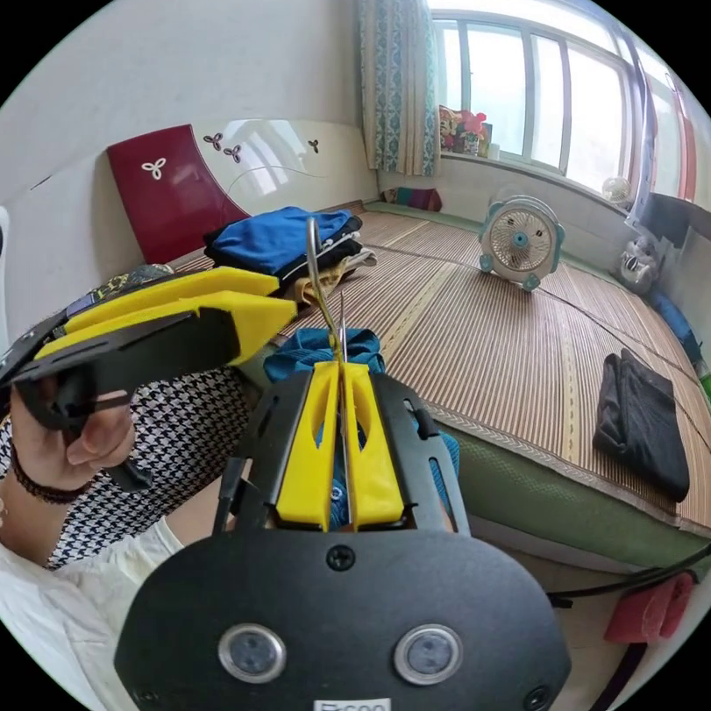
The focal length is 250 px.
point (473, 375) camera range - 42.6 cm
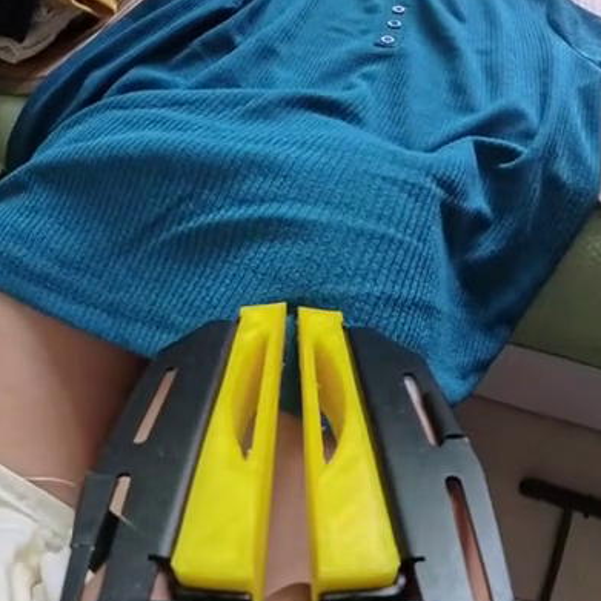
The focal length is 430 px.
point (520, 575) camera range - 51.1 cm
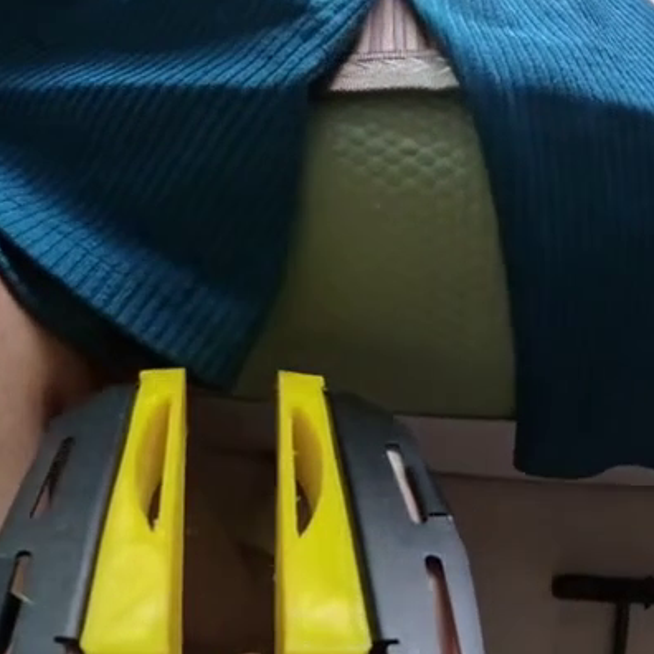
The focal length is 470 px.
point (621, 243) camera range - 15.4 cm
